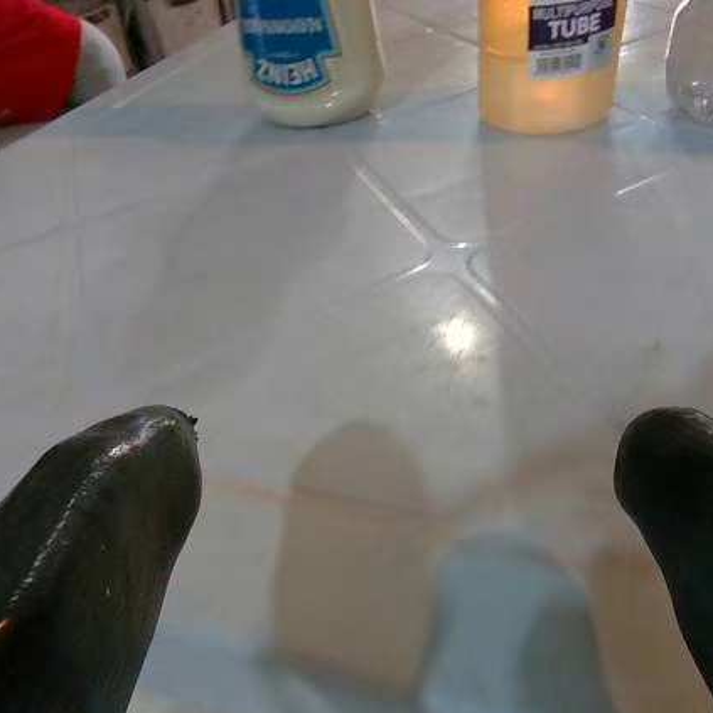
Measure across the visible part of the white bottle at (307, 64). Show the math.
True size ≈ 5.6 cm
Endpoints: (246, 64), (381, 64)
Size in the image = 381 - 246 = 135 px
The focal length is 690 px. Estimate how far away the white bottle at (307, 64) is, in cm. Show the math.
Distance from the camera = focal length × true size / size in the image = 690 × 5.6 / 135 = 28.6 cm
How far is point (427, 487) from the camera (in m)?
0.138
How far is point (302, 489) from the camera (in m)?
0.142
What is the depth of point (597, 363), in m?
0.159
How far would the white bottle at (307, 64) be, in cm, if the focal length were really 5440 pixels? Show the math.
Distance from the camera = focal length × true size / size in the image = 5440 × 5.6 / 135 = 225.7 cm
